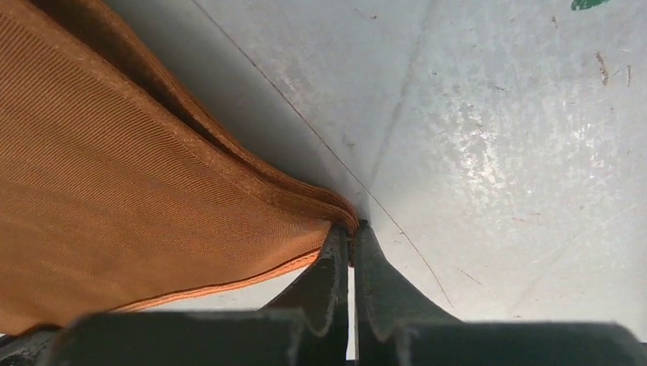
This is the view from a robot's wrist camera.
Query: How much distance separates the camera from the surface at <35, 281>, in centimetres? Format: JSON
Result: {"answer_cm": 21.2}
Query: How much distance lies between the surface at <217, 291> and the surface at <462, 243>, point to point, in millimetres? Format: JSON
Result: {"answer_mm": 120}
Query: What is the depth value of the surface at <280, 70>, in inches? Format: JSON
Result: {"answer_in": 3.7}
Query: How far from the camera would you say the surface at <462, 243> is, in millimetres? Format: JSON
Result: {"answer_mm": 149}
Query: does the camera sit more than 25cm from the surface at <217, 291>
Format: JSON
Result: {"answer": false}
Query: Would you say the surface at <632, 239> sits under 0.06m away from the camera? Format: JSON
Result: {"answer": false}
